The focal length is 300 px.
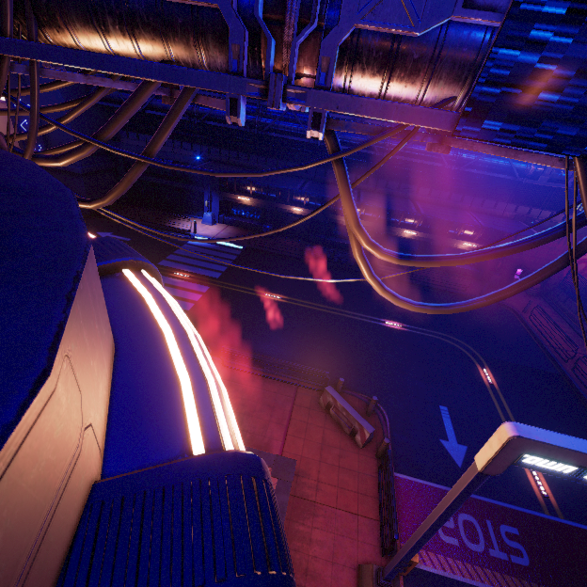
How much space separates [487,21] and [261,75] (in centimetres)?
271

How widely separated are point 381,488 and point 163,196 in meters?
29.7

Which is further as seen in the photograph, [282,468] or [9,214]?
[282,468]

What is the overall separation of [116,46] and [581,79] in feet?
18.8

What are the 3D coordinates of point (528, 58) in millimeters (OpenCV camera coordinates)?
(2243, -2243, 2884)

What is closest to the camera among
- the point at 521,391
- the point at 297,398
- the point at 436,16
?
the point at 436,16

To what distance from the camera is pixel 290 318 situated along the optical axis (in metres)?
18.3

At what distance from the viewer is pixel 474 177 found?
911 inches

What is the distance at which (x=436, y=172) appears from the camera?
77.5 ft

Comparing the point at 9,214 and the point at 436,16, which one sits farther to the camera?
the point at 436,16

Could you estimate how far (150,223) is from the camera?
88.3 ft

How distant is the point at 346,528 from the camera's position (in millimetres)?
9318

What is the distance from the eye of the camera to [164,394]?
5.03 feet

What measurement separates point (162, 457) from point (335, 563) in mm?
10214

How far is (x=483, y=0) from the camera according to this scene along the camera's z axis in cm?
305

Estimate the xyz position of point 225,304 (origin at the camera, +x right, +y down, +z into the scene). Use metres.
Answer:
(-4.21, 0.67, 18.58)

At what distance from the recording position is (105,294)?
2.15 metres

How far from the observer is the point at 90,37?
169 inches

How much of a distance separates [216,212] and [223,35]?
85.4 ft

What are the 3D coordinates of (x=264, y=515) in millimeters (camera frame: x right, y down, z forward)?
(-109, 839, 1139)

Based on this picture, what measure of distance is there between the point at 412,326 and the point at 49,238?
2034cm

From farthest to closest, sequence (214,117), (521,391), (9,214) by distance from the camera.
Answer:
1. (214,117)
2. (521,391)
3. (9,214)

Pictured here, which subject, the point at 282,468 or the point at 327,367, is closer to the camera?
the point at 282,468
